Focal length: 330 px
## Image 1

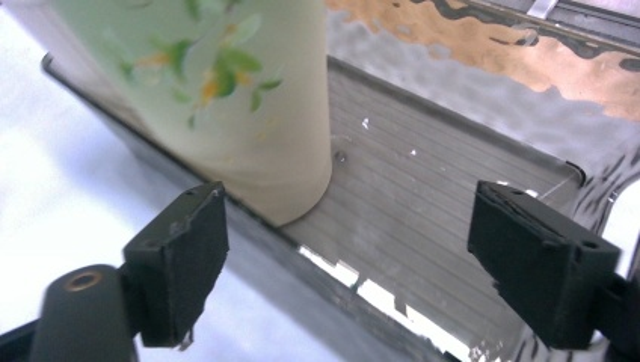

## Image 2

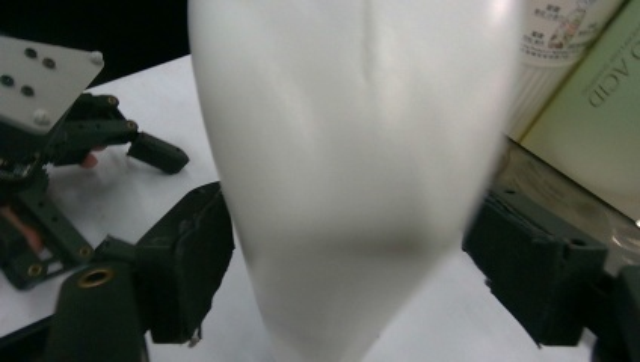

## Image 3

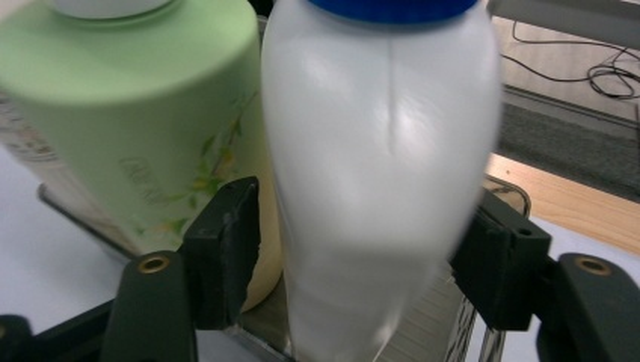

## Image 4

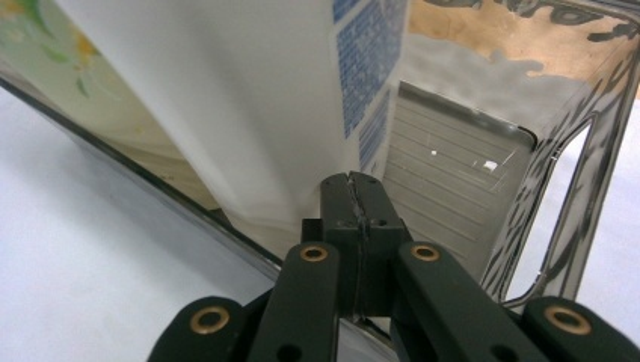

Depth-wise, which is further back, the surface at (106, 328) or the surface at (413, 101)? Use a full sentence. Given the surface at (106, 328) and the surface at (413, 101), the farther one from the lens is the surface at (413, 101).
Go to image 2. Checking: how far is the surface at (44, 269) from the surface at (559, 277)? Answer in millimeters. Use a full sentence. In the real scene, the surface at (44, 269) and the surface at (559, 277) are separated by 211 mm, point to point.
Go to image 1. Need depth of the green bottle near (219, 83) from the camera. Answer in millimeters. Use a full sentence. The green bottle near (219, 83) is at a depth of 90 mm.
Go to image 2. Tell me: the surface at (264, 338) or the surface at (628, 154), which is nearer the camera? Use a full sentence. Between the surface at (264, 338) and the surface at (628, 154), the lens is nearest to the surface at (628, 154).
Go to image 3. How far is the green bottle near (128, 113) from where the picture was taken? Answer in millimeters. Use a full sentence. From the lens, the green bottle near (128, 113) is about 86 mm away.
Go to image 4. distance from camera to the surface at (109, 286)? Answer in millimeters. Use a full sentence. Judging by eye, the surface at (109, 286) is 169 mm from the camera.
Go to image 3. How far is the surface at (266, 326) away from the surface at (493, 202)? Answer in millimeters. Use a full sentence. Measured in 3D, the distance from the surface at (266, 326) to the surface at (493, 202) is 184 mm.
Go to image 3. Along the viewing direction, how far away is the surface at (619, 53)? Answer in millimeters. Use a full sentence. Judging by eye, the surface at (619, 53) is 1642 mm from the camera.
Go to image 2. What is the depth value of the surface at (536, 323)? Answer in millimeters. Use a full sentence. The camera is separated from the surface at (536, 323) by 70 mm.
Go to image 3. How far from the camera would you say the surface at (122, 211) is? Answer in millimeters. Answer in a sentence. The distance between the camera and the surface at (122, 211) comes out to 120 mm.
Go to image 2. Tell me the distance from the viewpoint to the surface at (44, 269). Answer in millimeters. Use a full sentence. The range from the camera to the surface at (44, 269) is 163 mm.
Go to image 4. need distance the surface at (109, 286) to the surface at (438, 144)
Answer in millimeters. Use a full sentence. The distance separating the surface at (109, 286) and the surface at (438, 144) is roughly 196 mm.
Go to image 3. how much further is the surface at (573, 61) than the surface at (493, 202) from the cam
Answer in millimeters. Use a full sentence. From the viewpoint, the surface at (573, 61) is farther than the surface at (493, 202) by approximately 1516 mm.
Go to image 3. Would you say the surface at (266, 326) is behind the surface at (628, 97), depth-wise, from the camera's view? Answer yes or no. no
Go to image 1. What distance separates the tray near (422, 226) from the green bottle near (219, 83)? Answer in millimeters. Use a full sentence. The distance of the tray near (422, 226) from the green bottle near (219, 83) is about 138 mm.
